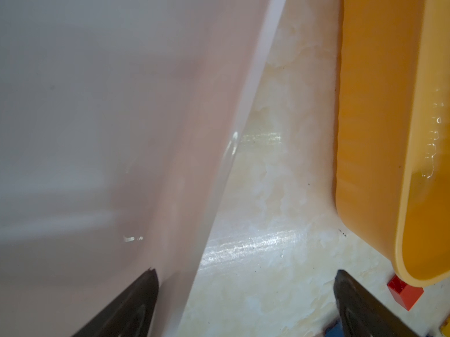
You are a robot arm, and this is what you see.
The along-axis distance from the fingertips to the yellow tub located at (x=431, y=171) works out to 11.9cm.
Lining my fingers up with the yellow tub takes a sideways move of 20.0cm right.
